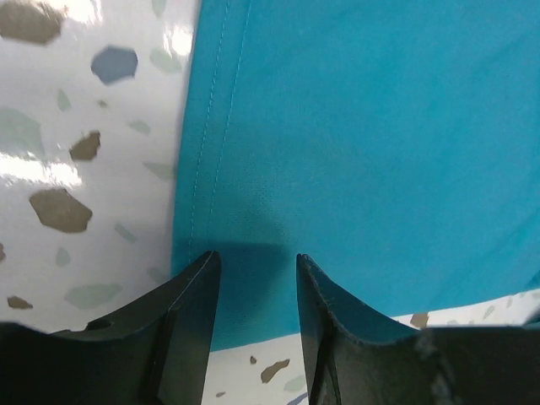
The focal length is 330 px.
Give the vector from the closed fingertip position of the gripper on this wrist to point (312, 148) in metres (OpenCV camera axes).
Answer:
(0.026, -0.051, 0.006)

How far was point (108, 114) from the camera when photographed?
11.9 centimetres

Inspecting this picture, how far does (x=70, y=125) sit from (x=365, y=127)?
4.95 inches

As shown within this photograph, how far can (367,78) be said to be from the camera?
0.502ft

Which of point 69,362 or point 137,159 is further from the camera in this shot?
point 137,159

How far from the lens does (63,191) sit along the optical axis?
12.1 cm

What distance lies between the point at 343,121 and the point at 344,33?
1.48 inches

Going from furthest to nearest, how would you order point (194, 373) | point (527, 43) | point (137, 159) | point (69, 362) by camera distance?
1. point (527, 43)
2. point (137, 159)
3. point (194, 373)
4. point (69, 362)

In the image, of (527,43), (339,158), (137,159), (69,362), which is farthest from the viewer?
(527,43)

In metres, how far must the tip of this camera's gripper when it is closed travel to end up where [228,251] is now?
0.02

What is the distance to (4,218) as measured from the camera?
0.382ft

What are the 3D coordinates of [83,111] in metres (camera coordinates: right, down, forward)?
(-0.069, -0.033, 0.116)

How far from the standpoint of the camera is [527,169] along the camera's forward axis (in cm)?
22.0

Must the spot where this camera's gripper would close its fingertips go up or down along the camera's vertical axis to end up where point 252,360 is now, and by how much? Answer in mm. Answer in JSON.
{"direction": "down", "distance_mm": 61}

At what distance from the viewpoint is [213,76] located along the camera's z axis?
0.13m

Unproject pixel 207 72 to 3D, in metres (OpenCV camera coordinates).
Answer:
(-0.026, -0.052, 0.128)

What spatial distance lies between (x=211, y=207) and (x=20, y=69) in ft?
0.27

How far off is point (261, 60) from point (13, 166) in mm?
99

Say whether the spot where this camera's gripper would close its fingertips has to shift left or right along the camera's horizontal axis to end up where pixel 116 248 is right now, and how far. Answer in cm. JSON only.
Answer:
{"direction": "left", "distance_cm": 5.7}

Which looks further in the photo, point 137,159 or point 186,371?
point 137,159

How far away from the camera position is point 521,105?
199mm

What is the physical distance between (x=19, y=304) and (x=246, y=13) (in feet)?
0.47

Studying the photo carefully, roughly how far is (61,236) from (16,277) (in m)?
0.02

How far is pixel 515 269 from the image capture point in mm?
253

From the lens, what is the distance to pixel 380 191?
0.582 feet

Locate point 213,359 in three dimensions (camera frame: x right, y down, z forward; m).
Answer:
(-0.032, 0.080, 0.170)
